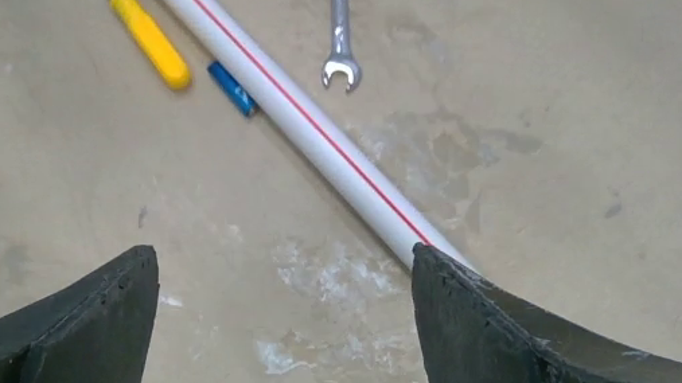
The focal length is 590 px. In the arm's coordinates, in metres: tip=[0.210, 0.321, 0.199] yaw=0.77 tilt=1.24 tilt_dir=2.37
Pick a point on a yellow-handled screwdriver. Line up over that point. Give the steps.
Yellow-handled screwdriver: pixel (145, 31)
Spot straight below the gripper: (311, 345)
Error right in the picture ≈ -0.102 m
Error up in the picture ≈ 0.192 m
Picture right, in the arm's axes = (cos(yaw), sin(yaw)) = (cos(0.77), sin(0.77)) = (0.718, 0.696)
Picture up, in the arm's axes = (-sin(yaw), cos(yaw)) = (-0.696, 0.718)
Move = error right × picture right + error up × picture up = -0.102 × (0.718, 0.696) + 0.192 × (-0.696, 0.718) = (-0.207, 0.067) m
New position = tip + move = (0.210, 0.321) + (-0.207, 0.067) = (0.003, 0.388) m
Distance to move = √((-0.207)² + 0.067²) = 0.218 m
Already lined up (within 0.02 m)? 0.218 ≥ 0.02, so no
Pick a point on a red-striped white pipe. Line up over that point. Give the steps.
Red-striped white pipe: pixel (331, 152)
Spot straight below the gripper: (311, 345)
Error right in the picture ≈ 0.015 m
Error up in the picture ≈ 0.100 m
Picture right, in the arm's axes = (cos(yaw), sin(yaw)) = (cos(0.77), sin(0.77)) = (0.718, 0.696)
Picture up, in the arm's axes = (-sin(yaw), cos(yaw)) = (-0.696, 0.718)
Move = error right × picture right + error up × picture up = 0.015 × (0.718, 0.696) + 0.100 × (-0.696, 0.718) = (-0.059, 0.082) m
New position = tip + move = (0.210, 0.321) + (-0.059, 0.082) = (0.151, 0.403) m
Distance to move = √((-0.059)² + 0.082²) = 0.101 m
Already lined up (within 0.02 m)? 0.101 ≥ 0.02, so no
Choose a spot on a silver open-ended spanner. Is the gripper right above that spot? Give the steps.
Silver open-ended spanner: pixel (339, 62)
Spot straight below the gripper: (311, 345)
Error right in the picture ≈ 0.021 m
Error up in the picture ≈ 0.171 m
Picture right, in the arm's axes = (cos(yaw), sin(yaw)) = (cos(0.77), sin(0.77)) = (0.718, 0.696)
Picture up, in the arm's axes = (-sin(yaw), cos(yaw)) = (-0.696, 0.718)
Move = error right × picture right + error up × picture up = 0.021 × (0.718, 0.696) + 0.171 × (-0.696, 0.718) = (-0.104, 0.137) m
New position = tip + move = (0.210, 0.321) + (-0.104, 0.137) = (0.106, 0.458) m
Distance to move = √((-0.104)² + 0.137²) = 0.172 m
Lined up (within 0.02 m)? 0.172 ≥ 0.02, so no
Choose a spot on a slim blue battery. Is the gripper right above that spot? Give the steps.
Slim blue battery: pixel (241, 98)
Spot straight below the gripper: (311, 345)
Error right in the picture ≈ -0.039 m
Error up in the picture ≈ 0.145 m
Picture right, in the arm's axes = (cos(yaw), sin(yaw)) = (cos(0.77), sin(0.77)) = (0.718, 0.696)
Picture up, in the arm's axes = (-sin(yaw), cos(yaw)) = (-0.696, 0.718)
Move = error right × picture right + error up × picture up = -0.039 × (0.718, 0.696) + 0.145 × (-0.696, 0.718) = (-0.129, 0.077) m
New position = tip + move = (0.210, 0.321) + (-0.129, 0.077) = (0.081, 0.398) m
Distance to move = √((-0.129)² + 0.077²) = 0.150 m
Lined up (within 0.02 m)? 0.150 ≥ 0.02, so no
